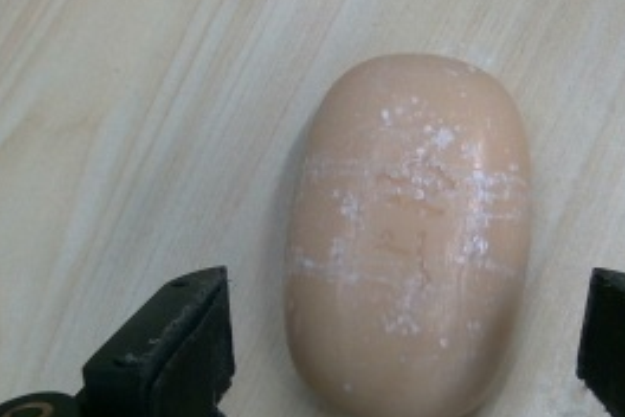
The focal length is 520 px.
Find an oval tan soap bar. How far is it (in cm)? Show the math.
Location: (408, 226)
Endpoints: (289, 228), (527, 252)
Size in pixels = sqrt((527 - 289)^2 + (252 - 228)^2) = 239 px
Actual size ≈ 5.6 cm
Distance from the camera = focal length * actual size / size in pixels = 520 * 5.6 / 239 = 12.2 cm
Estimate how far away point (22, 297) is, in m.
0.143
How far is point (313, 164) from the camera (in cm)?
12.3
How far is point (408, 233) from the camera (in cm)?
11.5
